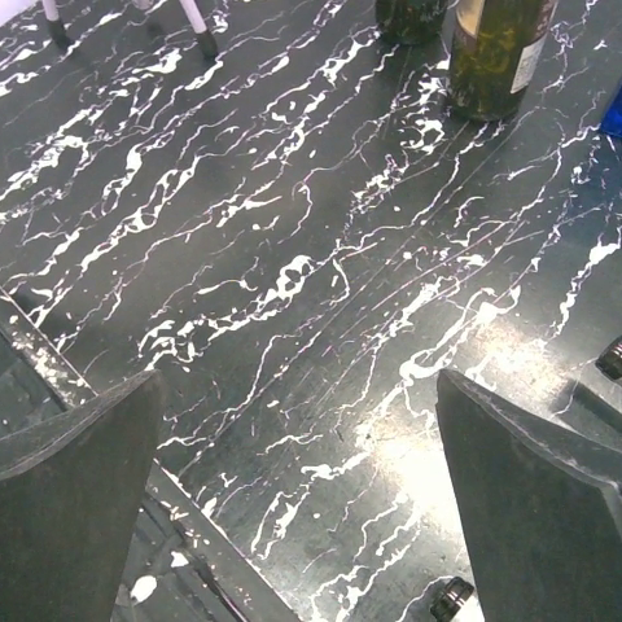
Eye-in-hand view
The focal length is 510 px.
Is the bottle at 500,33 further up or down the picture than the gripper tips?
up

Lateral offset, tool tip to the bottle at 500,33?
right 6.1 inches

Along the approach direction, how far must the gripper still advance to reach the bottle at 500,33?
about 13.4 inches

